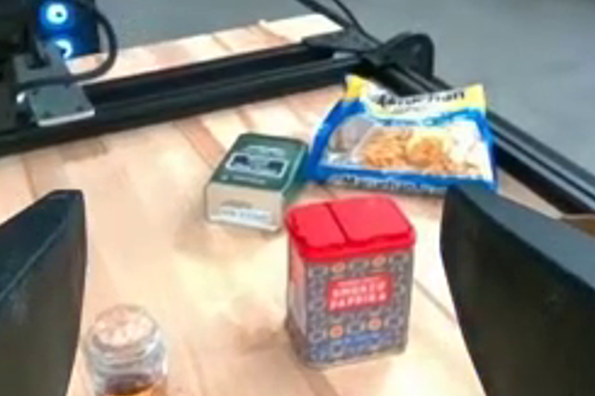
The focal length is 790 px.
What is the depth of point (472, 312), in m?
0.11
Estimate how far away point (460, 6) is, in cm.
332.6
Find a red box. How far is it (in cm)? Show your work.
Pixel: (353, 273)
Edge pixels: (348, 198), (353, 363)
Span in pixels = sqrt((353 - 348)**2 + (363 - 198)**2) = 165 px
Physical span ~ 9.4 cm
Distance from the camera = focal length * physical span / span in pixels = 790 * 9.4 / 165 = 45.0 cm
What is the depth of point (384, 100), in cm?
65.5
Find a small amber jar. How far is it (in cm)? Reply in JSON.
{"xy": [127, 365], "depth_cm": 39.1}
